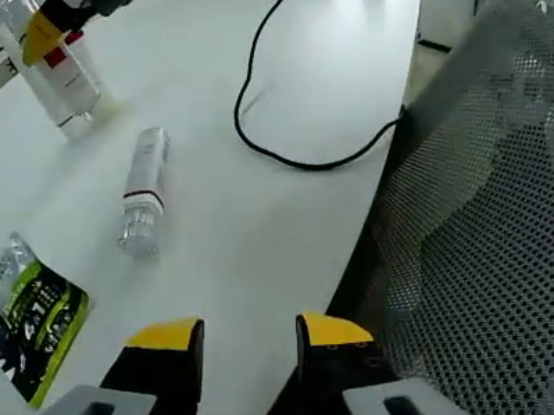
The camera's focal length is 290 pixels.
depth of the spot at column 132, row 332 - 0.17 m
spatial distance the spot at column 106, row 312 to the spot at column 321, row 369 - 0.17 m
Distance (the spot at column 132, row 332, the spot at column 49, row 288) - 0.09 m
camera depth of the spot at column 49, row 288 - 0.18 m
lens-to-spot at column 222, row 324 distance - 0.17 m
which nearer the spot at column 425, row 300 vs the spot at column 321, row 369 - The spot at column 321, row 369
